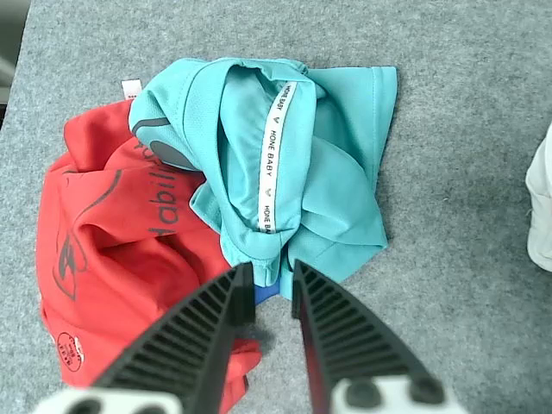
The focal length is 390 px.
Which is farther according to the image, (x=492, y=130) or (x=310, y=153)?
(x=492, y=130)

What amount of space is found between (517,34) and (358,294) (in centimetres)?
23.0

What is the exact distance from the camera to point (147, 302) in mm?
230

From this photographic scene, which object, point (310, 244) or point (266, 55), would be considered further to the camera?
point (266, 55)

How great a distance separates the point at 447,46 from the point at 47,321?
1.296 ft

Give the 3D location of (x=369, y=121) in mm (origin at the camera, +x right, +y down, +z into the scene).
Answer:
(70, -64, 288)

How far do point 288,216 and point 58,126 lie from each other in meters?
0.29

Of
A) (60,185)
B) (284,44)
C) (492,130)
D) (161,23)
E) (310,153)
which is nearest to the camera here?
(310,153)

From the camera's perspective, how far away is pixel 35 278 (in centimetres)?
37.7

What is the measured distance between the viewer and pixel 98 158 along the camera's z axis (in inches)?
12.44

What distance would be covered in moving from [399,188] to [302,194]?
0.327 ft

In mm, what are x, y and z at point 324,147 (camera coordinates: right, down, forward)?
(31, -38, 246)

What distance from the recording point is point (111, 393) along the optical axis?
0.08 meters

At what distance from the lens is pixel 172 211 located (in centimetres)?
24.9

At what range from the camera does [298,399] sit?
29.1cm

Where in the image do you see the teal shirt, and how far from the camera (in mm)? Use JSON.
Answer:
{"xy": [302, 173], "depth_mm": 225}

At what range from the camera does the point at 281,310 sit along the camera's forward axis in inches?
12.03

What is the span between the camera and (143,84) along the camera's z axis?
37.8 cm
